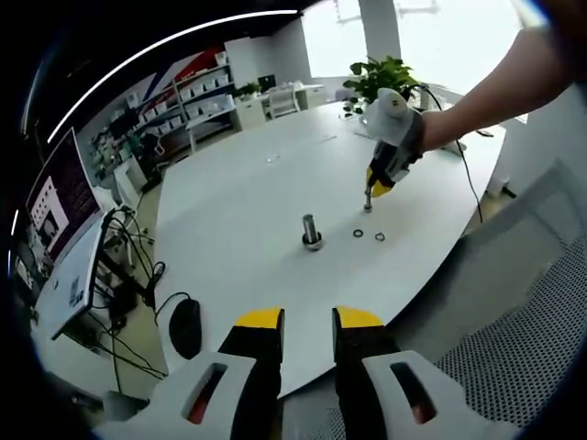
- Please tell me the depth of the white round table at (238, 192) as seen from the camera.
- 536 mm
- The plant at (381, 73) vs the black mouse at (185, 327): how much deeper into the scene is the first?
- 506 mm
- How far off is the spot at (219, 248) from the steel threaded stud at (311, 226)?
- 213 mm
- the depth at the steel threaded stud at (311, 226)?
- 321 mm
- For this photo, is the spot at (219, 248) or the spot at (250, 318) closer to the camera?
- the spot at (250, 318)
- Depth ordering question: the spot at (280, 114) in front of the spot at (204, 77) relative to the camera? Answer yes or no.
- yes
